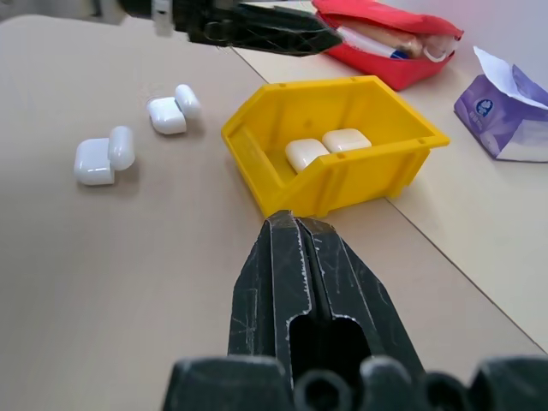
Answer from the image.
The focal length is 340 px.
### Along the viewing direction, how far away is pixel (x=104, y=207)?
It's about 27.2 cm away.

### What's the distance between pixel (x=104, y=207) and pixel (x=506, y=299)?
About 33.9 cm, straight-line.

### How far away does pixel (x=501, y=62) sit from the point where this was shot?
About 46.3 cm.

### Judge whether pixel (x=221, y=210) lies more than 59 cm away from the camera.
No

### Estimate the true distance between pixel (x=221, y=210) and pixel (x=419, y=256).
I get 17.7 cm.

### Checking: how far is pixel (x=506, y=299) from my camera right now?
About 27.5 cm.

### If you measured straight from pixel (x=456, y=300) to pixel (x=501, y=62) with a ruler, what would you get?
About 37.8 cm apart.

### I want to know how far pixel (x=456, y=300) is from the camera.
About 26.7 cm from the camera.

